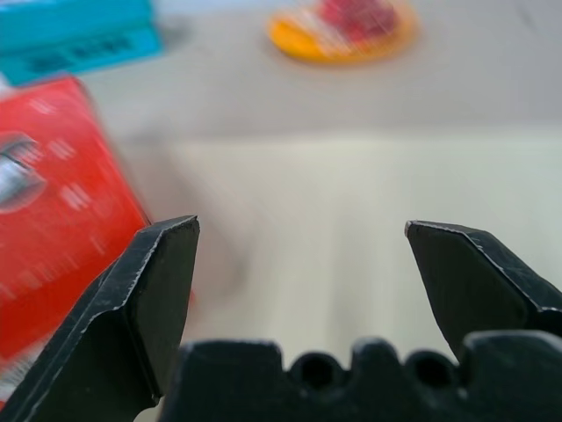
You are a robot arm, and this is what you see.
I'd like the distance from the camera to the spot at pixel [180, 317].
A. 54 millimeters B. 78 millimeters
B.

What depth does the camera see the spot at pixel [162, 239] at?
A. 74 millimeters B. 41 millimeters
A.

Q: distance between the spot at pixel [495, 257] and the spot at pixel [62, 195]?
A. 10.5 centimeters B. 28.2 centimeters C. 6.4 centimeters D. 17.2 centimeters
D.

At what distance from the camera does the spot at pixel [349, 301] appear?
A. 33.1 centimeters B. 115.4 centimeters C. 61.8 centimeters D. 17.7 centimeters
D.

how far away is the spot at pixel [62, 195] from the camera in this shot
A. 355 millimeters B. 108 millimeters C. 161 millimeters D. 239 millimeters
C.

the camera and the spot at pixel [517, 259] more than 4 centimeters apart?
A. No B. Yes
B.

